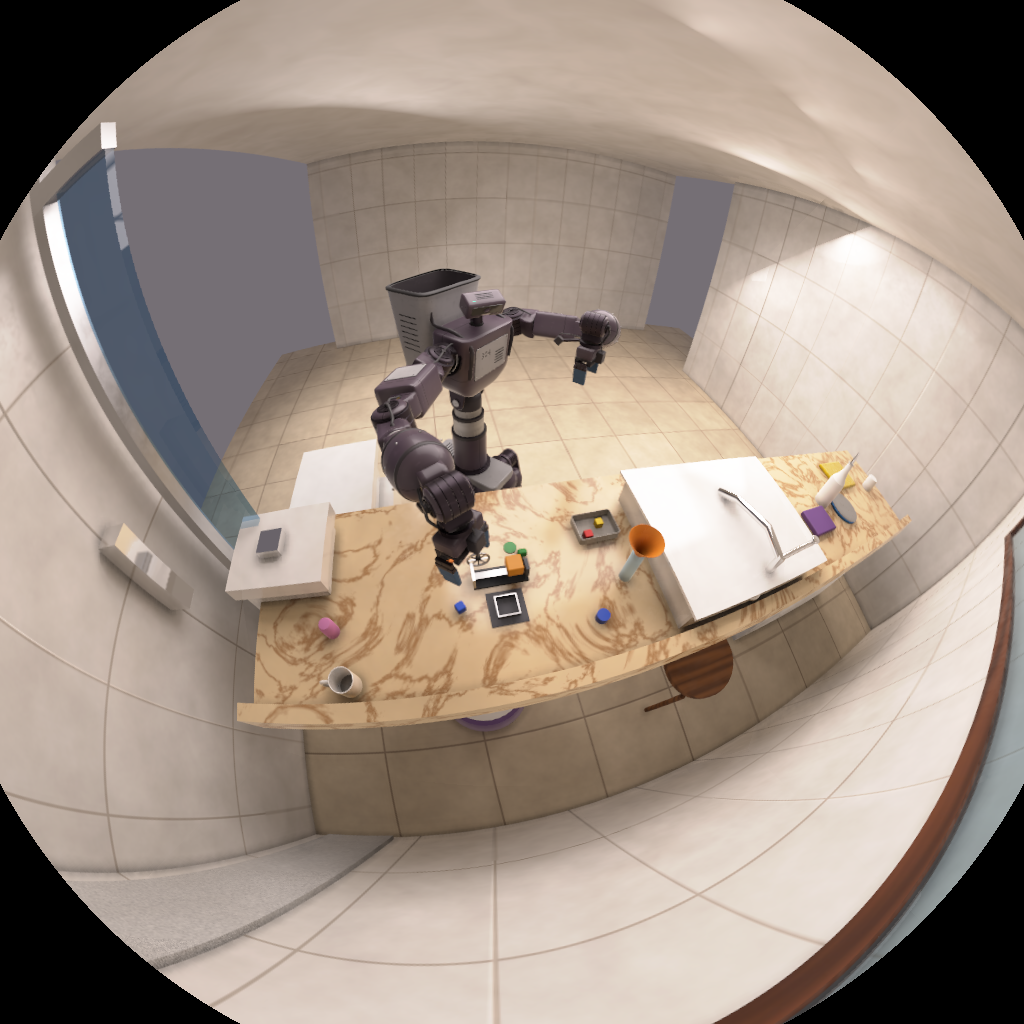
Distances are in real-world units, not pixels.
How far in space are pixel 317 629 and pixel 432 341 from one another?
40.66 inches

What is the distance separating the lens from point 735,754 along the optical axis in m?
1.061

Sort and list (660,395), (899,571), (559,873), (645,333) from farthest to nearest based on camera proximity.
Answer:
(645,333), (660,395), (899,571), (559,873)

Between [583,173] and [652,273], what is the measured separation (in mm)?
1788

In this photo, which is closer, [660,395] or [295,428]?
[295,428]

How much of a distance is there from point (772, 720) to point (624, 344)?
14.733 ft

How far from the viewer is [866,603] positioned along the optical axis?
5.755 feet

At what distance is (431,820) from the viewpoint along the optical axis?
1.141m

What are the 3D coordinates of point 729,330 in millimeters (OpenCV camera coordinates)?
(2341, -1953, 2899)

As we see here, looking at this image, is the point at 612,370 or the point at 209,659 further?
the point at 612,370

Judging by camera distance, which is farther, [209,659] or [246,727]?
[246,727]

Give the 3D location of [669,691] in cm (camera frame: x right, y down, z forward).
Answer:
(84.7, 96.5, 157.7)

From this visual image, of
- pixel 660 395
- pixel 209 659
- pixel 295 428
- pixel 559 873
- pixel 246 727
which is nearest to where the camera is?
pixel 559 873

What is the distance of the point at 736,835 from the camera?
0.411 m

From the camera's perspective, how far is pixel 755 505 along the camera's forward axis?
1.050 metres

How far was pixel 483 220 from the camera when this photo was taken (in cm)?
308.1

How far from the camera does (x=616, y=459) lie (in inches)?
105.65

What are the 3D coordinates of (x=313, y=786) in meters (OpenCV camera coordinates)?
(-0.987, 1.365, 1.156)

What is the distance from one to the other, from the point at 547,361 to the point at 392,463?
3.540m

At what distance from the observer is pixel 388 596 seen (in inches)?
36.85

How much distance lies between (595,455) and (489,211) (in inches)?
125.78

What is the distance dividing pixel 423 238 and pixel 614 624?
433.7 cm

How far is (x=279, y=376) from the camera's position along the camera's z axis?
350.9cm
